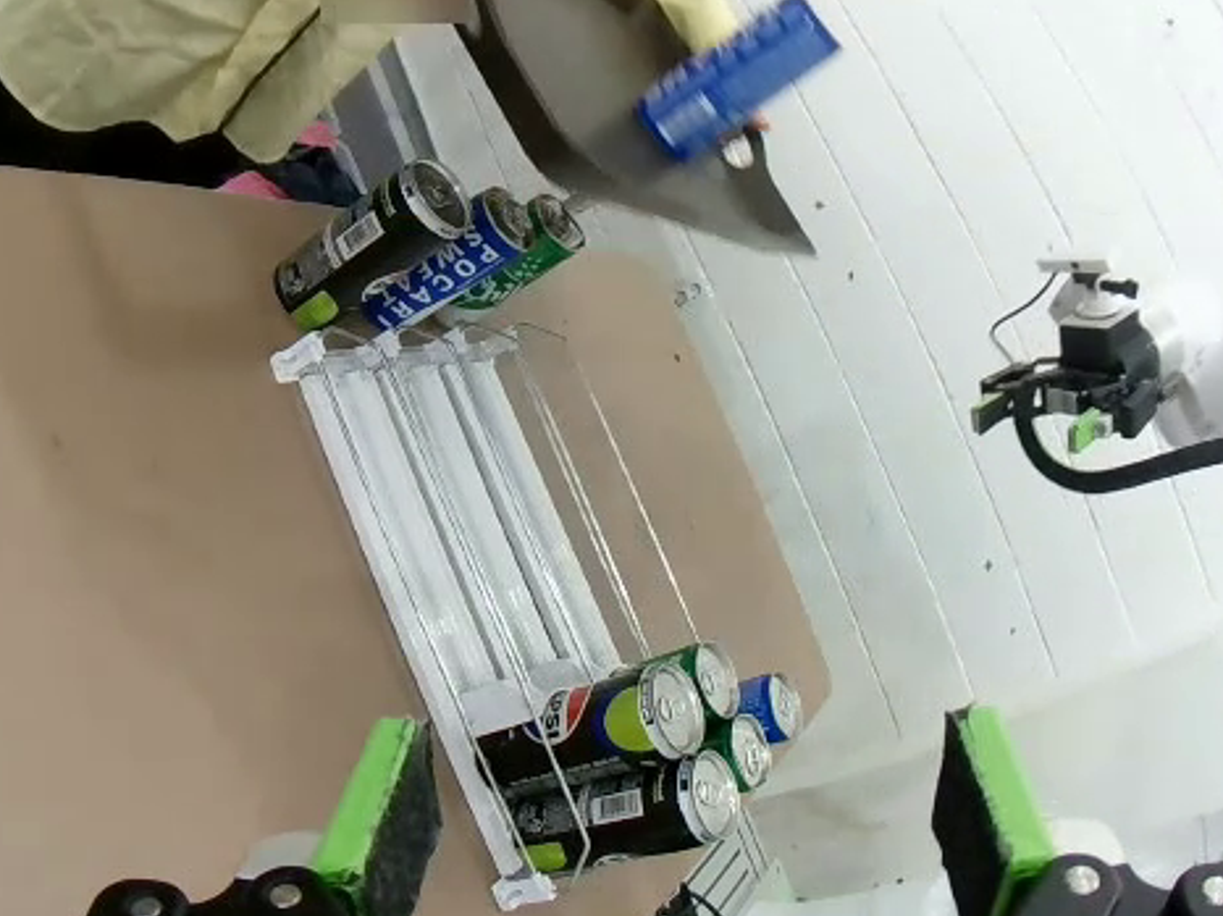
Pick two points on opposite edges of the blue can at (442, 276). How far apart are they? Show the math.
Actual size: about 12.8 cm
Endpoints: (384, 329), (524, 205)
Apparent size = sqrt((524 - 384)^2 + (329 - 205)^2) = 187 px
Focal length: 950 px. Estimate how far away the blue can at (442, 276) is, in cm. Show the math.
Depth = focal length * actual size / apparent size = 950 * 12.8 / 187 = 65.0 cm
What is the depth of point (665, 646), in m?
0.830
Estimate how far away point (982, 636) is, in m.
1.931
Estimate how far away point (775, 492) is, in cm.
217.8
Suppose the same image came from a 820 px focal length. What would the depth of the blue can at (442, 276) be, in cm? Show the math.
Depth = focal length * actual size / apparent size = 820 * 12.8 / 187 = 56.1 cm
